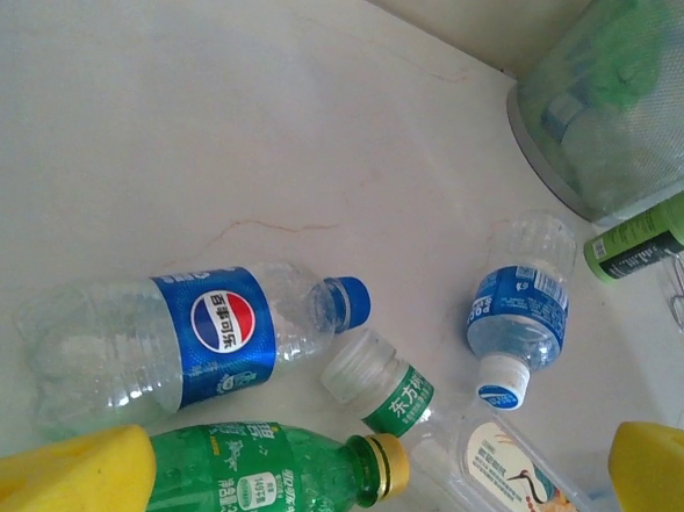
- To slide the smaller blue-labelled bottle @ (519, 307) away from the green bottle @ (257, 488), which way do I push it, right or left, from the camera's view?
[a] right
[b] left
- [a]
- Moving leftward in the image from the smaller blue-labelled bottle @ (519, 307), is the gripper heading toward or away from the green bottle @ (257, 488)?
[a] away from
[b] toward
- [b]
- Suppose a laser rangefinder on the camera measures both. Which reflection returns later, the Pepsi bottle @ (174, 350) or the smaller blue-labelled bottle @ (519, 307)?
[a] the smaller blue-labelled bottle
[b] the Pepsi bottle
- [a]
- If the gripper ignored the item closer to the image's bottom edge, which of the smaller blue-labelled bottle @ (519, 307) or the green bottle @ (257, 488) would it pick?
[a] the smaller blue-labelled bottle
[b] the green bottle
- [a]
- Left or right: which direction should I push the Pepsi bottle @ (174, 350) to close its gap with the photo's centre line?
[a] right
[b] left
- [a]
- If an object sitting exactly at the photo's centre swapped places with the Pepsi bottle @ (174, 350), which way would that object move, left or right?
[a] left
[b] right
- [a]
